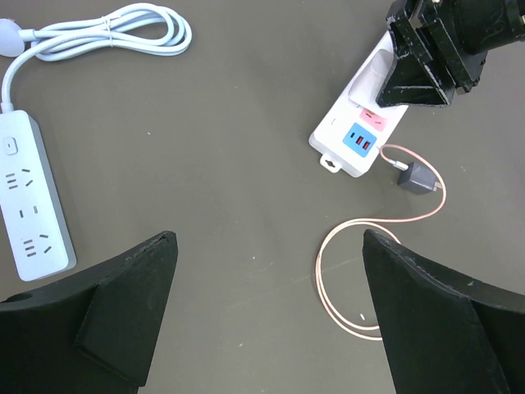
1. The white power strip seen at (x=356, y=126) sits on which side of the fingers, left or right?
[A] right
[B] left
[A]
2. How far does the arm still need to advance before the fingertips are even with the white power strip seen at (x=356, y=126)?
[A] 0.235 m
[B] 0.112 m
[A]
